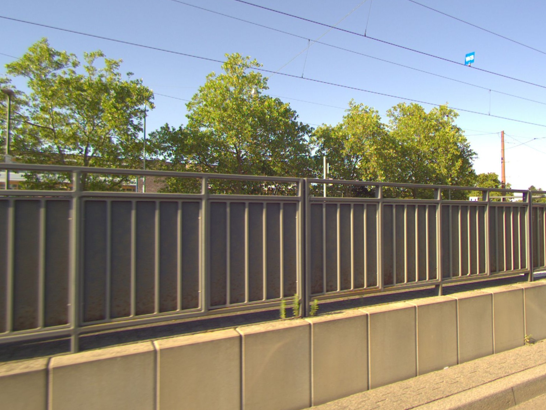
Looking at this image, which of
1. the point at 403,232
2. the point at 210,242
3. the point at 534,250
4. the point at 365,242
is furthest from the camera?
the point at 534,250

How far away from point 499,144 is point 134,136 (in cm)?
4279

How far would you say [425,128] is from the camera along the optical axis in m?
37.7

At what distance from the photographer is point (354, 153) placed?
3674cm

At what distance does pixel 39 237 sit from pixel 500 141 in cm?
5290

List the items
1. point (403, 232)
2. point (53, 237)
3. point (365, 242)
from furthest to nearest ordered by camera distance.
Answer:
point (403, 232) > point (365, 242) > point (53, 237)

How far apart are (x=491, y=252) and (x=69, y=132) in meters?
26.8

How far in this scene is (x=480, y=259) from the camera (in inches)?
137

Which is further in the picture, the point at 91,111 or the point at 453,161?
the point at 453,161

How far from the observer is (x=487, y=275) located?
3.78 m

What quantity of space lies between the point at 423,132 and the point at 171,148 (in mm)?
28462

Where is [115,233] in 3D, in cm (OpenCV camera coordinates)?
(-88, 15, 206)

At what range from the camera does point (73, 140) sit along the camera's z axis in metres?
26.5

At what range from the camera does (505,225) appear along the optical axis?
365 centimetres

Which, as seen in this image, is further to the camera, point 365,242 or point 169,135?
point 169,135

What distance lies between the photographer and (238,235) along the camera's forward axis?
7.88 ft

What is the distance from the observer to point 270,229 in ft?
8.28

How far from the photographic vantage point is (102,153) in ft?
84.6

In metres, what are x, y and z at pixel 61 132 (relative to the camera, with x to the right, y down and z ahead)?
(-15.00, -4.96, 26.34)

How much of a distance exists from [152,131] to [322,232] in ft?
93.3

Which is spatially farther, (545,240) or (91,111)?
(91,111)

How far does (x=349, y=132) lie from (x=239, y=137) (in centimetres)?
1014

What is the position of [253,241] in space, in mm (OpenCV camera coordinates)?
(-126, 230, 2425)
